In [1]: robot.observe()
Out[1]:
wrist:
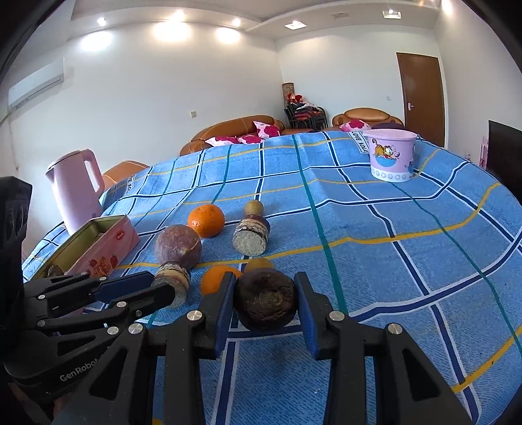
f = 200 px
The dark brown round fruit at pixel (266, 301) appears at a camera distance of one hundred one millimetres.
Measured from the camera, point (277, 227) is two hundred twenty-eight millimetres away.
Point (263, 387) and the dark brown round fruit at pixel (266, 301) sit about fifty-six millimetres from each other.
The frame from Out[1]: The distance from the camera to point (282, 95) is three thousand seven hundred twenty millimetres.
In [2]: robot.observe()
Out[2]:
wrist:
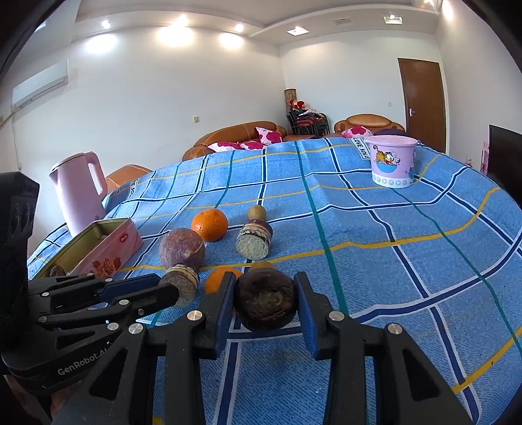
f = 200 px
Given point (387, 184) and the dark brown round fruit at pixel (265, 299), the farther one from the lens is point (387, 184).
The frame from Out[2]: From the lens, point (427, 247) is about one hundred fifty-seven millimetres away.
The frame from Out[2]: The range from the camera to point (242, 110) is three thousand thirty-five millimetres.
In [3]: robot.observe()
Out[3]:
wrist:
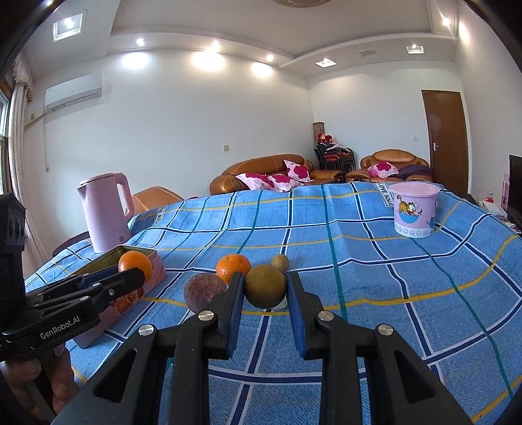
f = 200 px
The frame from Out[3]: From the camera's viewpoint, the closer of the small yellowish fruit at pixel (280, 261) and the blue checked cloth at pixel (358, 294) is the blue checked cloth.
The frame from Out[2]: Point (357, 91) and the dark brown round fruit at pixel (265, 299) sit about four thousand three hundred twelve millimetres from each other.
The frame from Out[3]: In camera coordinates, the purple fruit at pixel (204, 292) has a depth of one hundred eighty-eight millimetres.
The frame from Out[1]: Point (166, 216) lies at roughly three hundred seventeen millimetres from the camera.
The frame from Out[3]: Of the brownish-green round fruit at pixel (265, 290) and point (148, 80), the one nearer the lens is the brownish-green round fruit at pixel (265, 290).
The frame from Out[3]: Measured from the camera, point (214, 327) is seventy-three millimetres away.
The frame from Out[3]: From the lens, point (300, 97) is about three thousand seven hundred twenty-nine millimetres away.
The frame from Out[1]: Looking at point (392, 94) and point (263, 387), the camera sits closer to point (263, 387).
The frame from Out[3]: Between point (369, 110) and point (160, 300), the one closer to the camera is point (160, 300).
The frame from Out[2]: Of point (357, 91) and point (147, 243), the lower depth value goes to point (147, 243).
